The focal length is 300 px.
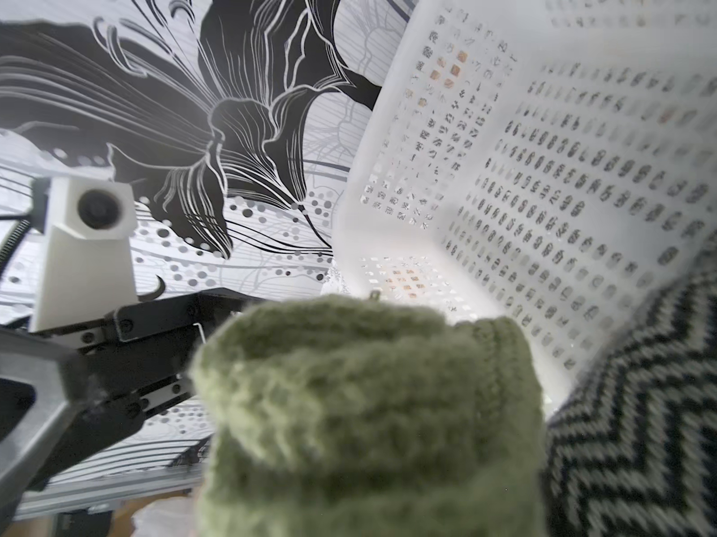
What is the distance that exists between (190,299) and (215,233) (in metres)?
0.335

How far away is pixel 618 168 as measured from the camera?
18.8cm

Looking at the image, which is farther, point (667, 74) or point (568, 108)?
point (568, 108)

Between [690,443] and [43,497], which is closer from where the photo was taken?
[690,443]

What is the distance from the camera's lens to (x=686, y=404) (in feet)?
0.291

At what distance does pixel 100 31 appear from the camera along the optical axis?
36.8 cm

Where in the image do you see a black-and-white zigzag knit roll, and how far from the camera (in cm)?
[688, 395], 9.0 cm

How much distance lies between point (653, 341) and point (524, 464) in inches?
3.36

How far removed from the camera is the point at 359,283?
254 mm

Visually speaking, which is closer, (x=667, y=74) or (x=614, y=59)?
(x=667, y=74)

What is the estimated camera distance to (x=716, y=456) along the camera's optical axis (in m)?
0.079

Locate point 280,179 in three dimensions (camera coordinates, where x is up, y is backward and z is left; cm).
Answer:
(14.3, -52.4, 13.3)

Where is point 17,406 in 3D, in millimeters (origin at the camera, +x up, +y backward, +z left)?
(-53, -128, 139)

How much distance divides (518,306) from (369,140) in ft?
0.601

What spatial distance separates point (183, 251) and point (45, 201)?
0.366 meters

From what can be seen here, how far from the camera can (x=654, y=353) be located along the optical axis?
0.339ft

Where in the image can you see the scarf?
[362,395]

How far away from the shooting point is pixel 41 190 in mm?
172

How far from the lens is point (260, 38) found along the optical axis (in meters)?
0.428
